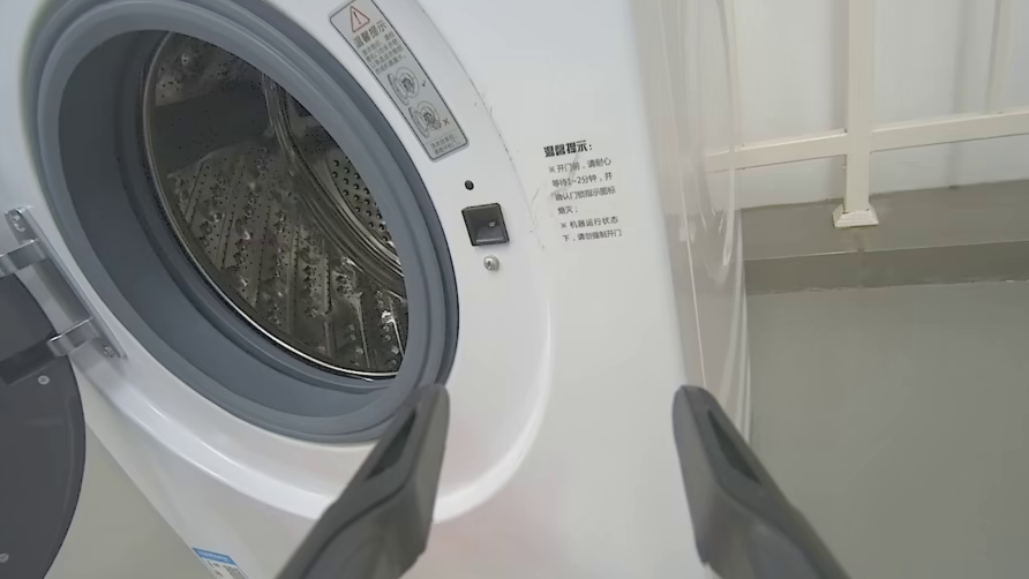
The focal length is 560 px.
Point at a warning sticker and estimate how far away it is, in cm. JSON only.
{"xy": [361, 21], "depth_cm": 25.8}
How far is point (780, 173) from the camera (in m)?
0.992
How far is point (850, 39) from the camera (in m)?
0.820
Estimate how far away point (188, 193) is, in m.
0.515
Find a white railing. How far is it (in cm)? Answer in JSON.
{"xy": [863, 140], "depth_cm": 88.8}
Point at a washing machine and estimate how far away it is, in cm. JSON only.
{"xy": [258, 148], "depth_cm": 65.9}
